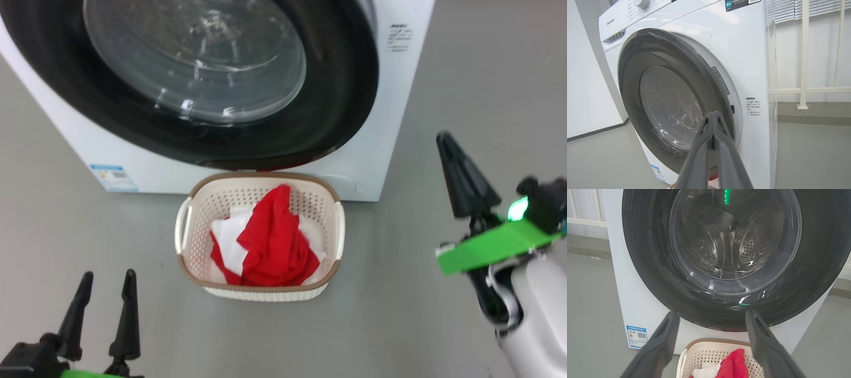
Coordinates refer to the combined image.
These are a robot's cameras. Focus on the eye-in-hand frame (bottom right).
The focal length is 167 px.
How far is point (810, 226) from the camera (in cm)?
36.2
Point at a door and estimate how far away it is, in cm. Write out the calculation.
Location: (822, 236)
Opposite edges: (628, 249), (850, 249)
Span in the image = 850 - 628 = 222 px
Actual span ≈ 51.4 cm
Distance = focal length · actual span / span in the image = 167 · 51.4 / 222 = 38.7 cm
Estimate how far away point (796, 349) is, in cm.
80.9
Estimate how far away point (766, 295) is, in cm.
46.0
